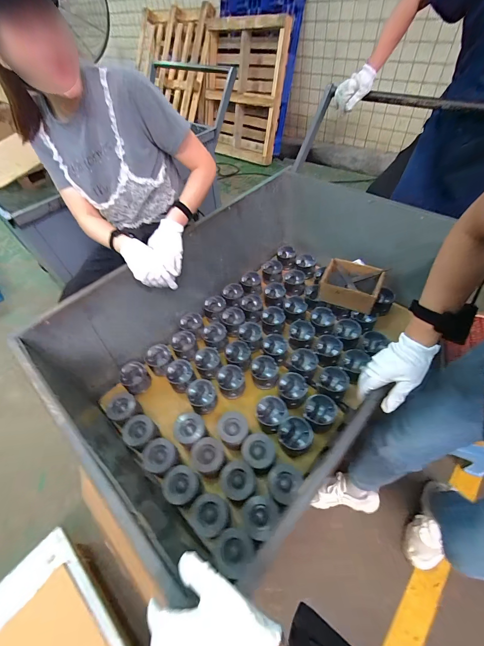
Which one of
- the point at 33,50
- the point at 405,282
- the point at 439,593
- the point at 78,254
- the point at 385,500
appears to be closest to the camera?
the point at 33,50

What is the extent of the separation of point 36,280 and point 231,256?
1474 millimetres

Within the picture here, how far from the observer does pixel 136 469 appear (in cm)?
76.5

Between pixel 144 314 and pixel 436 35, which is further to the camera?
pixel 436 35

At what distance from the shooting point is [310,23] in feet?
6.560

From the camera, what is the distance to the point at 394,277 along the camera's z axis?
3.614 feet

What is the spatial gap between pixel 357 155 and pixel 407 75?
54.8 cm

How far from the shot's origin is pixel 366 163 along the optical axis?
2342mm

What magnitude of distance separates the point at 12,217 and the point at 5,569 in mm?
1209

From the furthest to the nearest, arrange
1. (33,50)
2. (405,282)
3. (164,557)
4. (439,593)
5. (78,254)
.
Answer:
(78,254), (405,282), (439,593), (33,50), (164,557)

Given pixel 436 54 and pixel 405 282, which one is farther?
pixel 436 54

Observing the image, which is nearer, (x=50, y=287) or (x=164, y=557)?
(x=164, y=557)

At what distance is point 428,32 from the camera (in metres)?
1.823

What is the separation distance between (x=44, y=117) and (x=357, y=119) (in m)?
2.398

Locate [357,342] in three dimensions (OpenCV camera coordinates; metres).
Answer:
(0.402, 0.065, 0.972)

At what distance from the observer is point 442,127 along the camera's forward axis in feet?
2.985

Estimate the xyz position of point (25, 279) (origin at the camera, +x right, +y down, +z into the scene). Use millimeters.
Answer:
(-1420, -287, 1820)

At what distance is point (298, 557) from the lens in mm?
914

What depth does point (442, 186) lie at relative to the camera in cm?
98.6

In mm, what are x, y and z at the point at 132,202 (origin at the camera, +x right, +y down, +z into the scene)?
(-335, -370, 851)

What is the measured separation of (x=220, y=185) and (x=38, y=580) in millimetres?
2409

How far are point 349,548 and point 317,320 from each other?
769mm

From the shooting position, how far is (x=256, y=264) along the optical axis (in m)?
1.316
